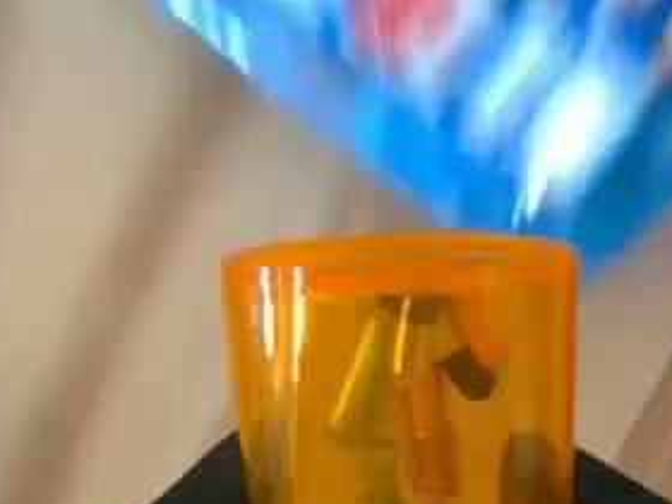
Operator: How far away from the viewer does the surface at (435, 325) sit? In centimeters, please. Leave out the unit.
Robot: 7.4
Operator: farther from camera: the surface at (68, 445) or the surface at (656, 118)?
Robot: surface at (68, 445)
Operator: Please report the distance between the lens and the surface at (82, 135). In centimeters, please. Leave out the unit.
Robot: 20.3
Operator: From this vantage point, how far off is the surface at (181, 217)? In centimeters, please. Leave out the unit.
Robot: 20.0
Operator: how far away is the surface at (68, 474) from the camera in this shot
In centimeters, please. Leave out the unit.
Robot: 20.6
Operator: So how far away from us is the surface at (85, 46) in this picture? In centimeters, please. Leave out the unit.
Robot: 20.3
